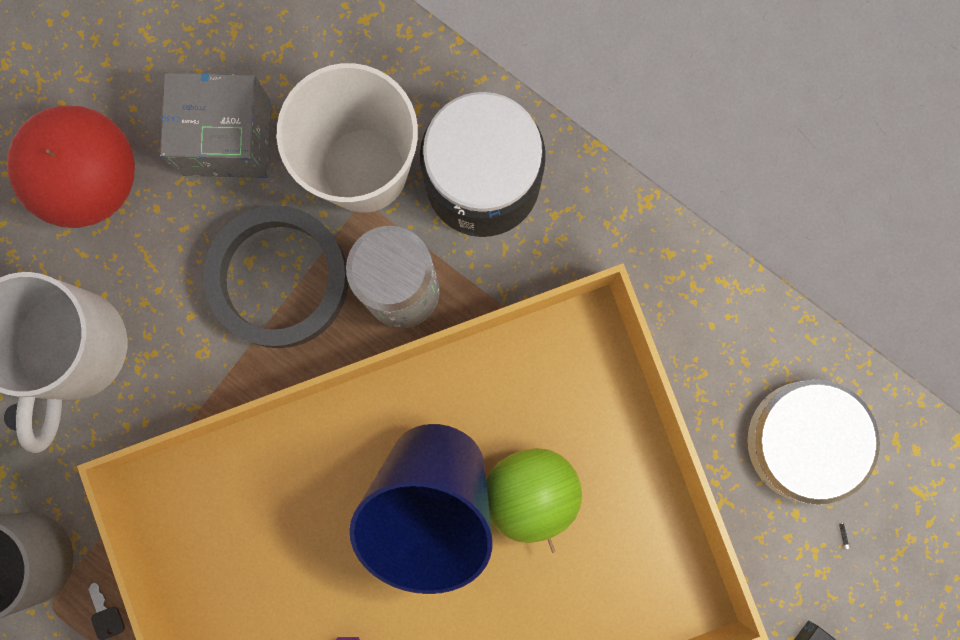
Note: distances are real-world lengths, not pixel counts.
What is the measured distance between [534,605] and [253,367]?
0.851 ft

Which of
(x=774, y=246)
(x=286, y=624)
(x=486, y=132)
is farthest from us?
(x=774, y=246)

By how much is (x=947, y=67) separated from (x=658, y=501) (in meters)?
0.92

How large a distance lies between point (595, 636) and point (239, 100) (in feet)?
1.45

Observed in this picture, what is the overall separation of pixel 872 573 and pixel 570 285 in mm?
300

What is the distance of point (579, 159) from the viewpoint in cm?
92.9

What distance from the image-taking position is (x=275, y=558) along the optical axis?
0.90 m

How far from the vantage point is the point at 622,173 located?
92.8 cm

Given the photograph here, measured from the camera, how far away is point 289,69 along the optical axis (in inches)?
36.83

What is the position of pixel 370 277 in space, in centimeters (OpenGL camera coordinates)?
(-6.7, 2.6, -78.6)

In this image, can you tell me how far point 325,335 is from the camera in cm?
91.7

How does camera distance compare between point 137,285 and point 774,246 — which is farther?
point 774,246

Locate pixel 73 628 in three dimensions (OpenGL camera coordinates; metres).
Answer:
(-0.284, -0.216, -0.900)

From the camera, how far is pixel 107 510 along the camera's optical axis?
850mm

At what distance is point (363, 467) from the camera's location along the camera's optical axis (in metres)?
0.91

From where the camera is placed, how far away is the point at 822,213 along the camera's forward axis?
61.53 inches

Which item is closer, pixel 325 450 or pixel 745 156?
pixel 325 450

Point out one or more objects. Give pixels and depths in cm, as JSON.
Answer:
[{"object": "cup", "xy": [348, 136], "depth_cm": 92.6}, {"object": "mug", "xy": [53, 347], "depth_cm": 91.4}]
